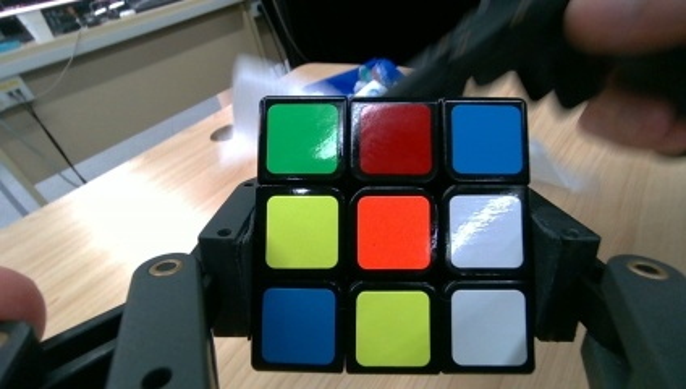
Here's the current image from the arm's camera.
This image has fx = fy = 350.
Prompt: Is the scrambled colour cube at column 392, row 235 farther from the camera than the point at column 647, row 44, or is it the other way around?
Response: The point at column 647, row 44

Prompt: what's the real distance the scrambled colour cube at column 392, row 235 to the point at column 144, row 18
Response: 168.7 centimeters

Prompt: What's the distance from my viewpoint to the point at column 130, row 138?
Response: 146.0 centimeters

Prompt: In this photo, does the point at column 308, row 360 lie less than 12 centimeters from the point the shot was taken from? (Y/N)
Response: Y

